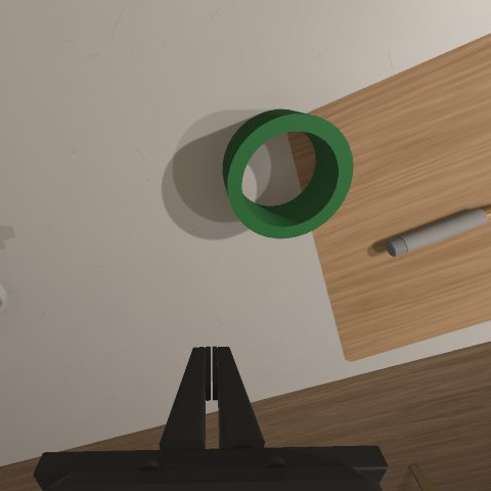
<question>how far r the fingers from the marker at (x=445, y=228)
No need to be exact.</question>
<answer>0.29 m</answer>
<question>how far do I still have to push forward to be even with the roll of tape at (x=318, y=188)
No need to be exact.</question>
<answer>0.16 m</answer>
<question>how much left or right till im lined up with the roll of tape at (x=318, y=188)
No need to be exact.</question>
<answer>right by 0.10 m</answer>
<question>How far left/right must the TCP travel to sit in line with the spot at (x=37, y=342)? No need to be exact.</question>
<answer>left by 0.22 m</answer>
<question>How far ahead of your fingertips is the spot at (x=262, y=351), counting only the way the gripper faces? No need to be exact.</question>
<answer>0.18 m</answer>
<question>Which direction along the image's vertical axis must the gripper shift to point at the roll of tape at (x=318, y=188)?</question>
<answer>up</answer>
<question>How far forward must the end effector still travel before its fingertips draw even with the spot at (x=37, y=342)? No need to be exact.</question>
<answer>0.17 m</answer>
